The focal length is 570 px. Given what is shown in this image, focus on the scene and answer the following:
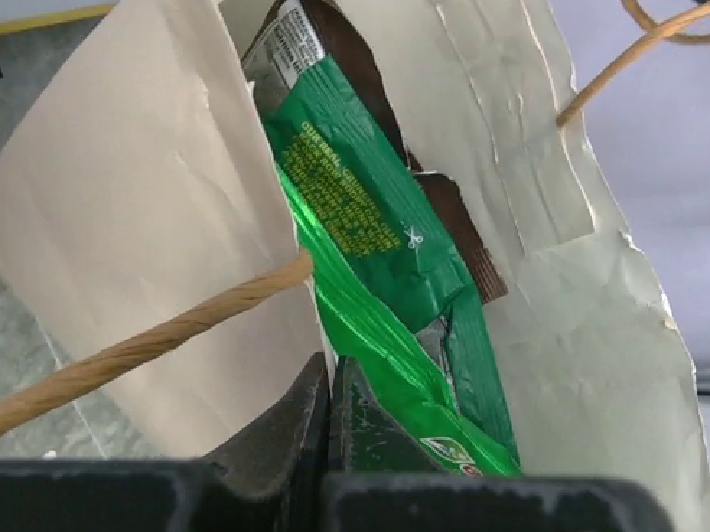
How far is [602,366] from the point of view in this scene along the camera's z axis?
0.245 m

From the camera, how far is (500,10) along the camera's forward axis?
0.812ft

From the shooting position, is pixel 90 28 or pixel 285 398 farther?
pixel 90 28

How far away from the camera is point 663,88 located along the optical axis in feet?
1.761

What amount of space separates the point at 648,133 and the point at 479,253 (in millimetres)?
404

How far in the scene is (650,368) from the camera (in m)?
0.239

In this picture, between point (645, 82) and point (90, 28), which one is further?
point (645, 82)

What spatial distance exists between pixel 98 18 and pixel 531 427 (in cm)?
40.9

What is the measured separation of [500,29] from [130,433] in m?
0.338

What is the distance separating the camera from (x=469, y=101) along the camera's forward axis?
10.47 inches

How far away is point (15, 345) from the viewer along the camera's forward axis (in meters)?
0.352

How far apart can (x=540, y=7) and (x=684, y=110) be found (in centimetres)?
38.2

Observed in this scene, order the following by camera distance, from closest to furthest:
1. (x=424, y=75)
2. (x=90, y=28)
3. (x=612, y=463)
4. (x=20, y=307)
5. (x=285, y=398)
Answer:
(x=285, y=398) → (x=612, y=463) → (x=424, y=75) → (x=20, y=307) → (x=90, y=28)

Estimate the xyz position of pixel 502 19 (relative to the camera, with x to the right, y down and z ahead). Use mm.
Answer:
(64, -106, 248)

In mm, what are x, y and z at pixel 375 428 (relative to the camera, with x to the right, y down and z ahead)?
(3, 27, 91)

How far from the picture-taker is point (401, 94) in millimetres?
272

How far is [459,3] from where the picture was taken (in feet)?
0.823
